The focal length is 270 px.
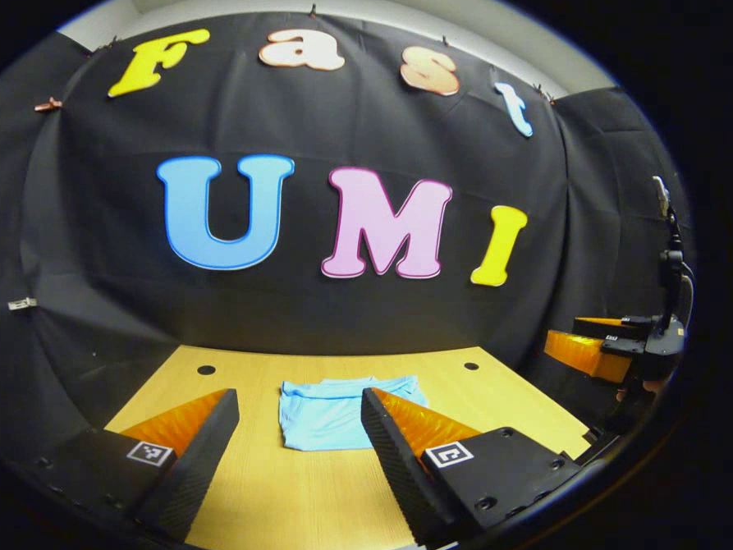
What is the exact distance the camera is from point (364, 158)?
1.999 ft

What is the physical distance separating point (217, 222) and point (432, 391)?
2.543 feet

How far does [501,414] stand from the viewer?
55.5 centimetres

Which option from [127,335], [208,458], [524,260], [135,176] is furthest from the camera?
[524,260]

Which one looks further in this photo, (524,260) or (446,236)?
(524,260)

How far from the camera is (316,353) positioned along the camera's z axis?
2.635 feet

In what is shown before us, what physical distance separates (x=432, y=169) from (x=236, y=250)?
579mm

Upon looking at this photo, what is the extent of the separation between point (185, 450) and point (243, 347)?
756 mm

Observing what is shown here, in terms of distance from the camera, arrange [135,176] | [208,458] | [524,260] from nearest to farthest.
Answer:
[208,458], [135,176], [524,260]

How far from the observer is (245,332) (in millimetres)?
703

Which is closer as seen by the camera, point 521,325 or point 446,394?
point 446,394

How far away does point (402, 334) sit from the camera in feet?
2.816

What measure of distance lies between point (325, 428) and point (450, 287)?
1.940 ft

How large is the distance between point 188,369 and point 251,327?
242 millimetres

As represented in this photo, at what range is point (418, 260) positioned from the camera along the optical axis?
29.61 inches

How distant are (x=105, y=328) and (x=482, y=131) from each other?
1373 mm

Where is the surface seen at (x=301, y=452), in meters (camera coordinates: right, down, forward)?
(-0.099, 0.387, 0.388)

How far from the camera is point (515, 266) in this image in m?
0.884

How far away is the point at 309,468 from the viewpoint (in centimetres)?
34.7

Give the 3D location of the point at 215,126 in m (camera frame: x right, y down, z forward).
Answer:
(-0.331, -0.409, 0.457)

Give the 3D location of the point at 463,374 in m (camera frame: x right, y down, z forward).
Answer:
(0.346, 0.373, 0.801)

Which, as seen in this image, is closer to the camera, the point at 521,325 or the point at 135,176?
the point at 135,176

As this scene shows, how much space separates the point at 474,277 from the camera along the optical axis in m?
0.848
